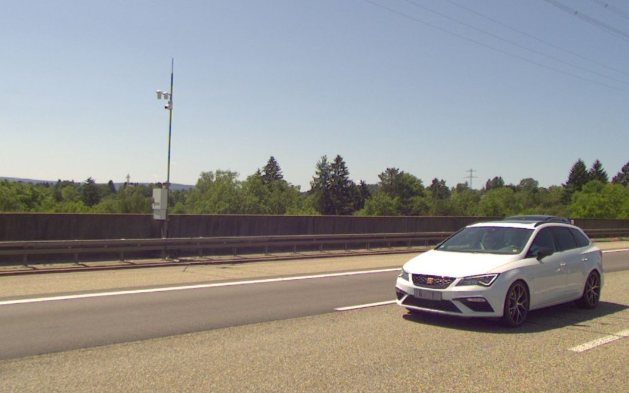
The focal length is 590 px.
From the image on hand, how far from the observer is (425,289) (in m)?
8.41

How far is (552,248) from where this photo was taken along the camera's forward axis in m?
8.78

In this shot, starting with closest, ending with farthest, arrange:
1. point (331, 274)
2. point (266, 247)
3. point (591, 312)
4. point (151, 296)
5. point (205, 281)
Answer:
1. point (591, 312)
2. point (151, 296)
3. point (205, 281)
4. point (331, 274)
5. point (266, 247)

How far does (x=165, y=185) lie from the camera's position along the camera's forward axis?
17.8m

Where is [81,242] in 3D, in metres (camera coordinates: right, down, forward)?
(-6.11, 1.16, 15.05)

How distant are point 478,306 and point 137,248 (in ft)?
35.8

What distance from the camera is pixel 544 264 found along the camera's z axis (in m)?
8.81

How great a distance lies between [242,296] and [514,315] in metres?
4.65

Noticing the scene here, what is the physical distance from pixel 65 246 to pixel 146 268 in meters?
2.15

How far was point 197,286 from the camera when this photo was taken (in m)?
11.8

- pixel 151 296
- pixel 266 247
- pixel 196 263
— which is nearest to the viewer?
pixel 151 296

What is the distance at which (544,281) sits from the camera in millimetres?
8762

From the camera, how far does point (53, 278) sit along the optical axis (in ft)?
42.4

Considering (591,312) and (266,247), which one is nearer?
(591,312)

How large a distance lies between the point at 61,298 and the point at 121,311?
6.56 ft

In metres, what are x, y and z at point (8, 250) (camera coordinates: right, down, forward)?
(-7.43, 1.27, 13.80)

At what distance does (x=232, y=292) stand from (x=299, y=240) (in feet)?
31.3

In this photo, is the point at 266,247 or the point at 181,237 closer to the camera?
the point at 181,237

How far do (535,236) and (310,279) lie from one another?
226 inches

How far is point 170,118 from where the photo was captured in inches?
708

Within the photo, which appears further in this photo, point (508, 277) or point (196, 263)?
point (196, 263)

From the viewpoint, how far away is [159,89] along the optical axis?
17892 millimetres

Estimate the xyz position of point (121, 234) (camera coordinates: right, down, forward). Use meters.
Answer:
(-5.75, 1.08, 17.15)
